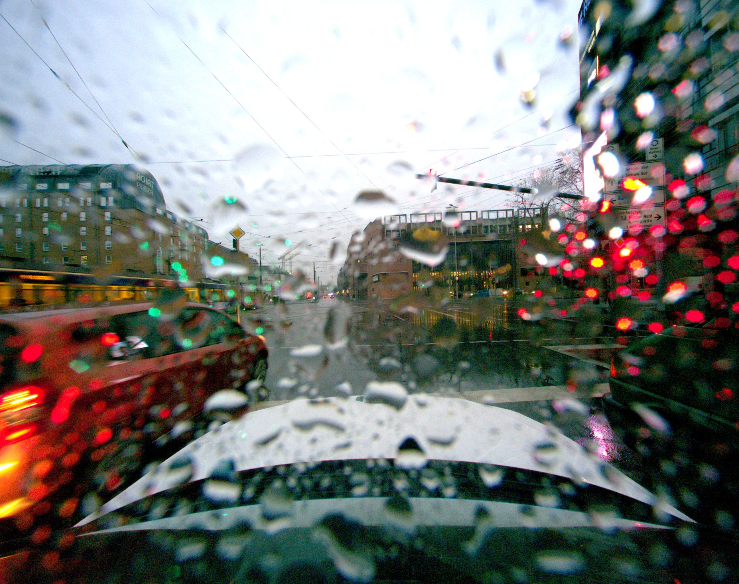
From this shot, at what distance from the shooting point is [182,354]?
2868 millimetres

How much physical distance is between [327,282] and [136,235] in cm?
3750

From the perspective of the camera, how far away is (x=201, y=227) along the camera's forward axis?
33.0ft

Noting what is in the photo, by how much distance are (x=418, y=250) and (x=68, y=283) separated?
59652 millimetres

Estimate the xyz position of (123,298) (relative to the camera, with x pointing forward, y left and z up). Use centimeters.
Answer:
(256, 232, -8)

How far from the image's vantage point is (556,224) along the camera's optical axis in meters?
13.3

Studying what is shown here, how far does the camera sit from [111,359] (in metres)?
2.21

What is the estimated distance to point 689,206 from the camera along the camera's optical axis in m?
11.0

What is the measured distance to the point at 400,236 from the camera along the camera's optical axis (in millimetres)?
66754

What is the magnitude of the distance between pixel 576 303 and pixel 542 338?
247 inches

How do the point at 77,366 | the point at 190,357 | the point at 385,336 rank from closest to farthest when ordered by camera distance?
the point at 77,366, the point at 190,357, the point at 385,336

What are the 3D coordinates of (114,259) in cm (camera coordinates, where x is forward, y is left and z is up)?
(5268, 4956, 588)

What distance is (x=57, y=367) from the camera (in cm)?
183

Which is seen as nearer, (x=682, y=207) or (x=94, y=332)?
(x=94, y=332)

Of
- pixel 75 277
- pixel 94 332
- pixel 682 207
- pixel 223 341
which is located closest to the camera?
pixel 94 332

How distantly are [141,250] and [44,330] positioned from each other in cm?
6930

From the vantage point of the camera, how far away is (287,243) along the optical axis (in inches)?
443

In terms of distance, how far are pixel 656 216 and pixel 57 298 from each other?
17536 millimetres

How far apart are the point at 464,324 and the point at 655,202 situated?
3101cm

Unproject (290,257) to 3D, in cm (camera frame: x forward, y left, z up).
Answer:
(1136, 346, 135)

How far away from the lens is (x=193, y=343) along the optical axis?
10.7ft

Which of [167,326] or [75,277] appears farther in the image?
[75,277]

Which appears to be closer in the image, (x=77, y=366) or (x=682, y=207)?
(x=77, y=366)
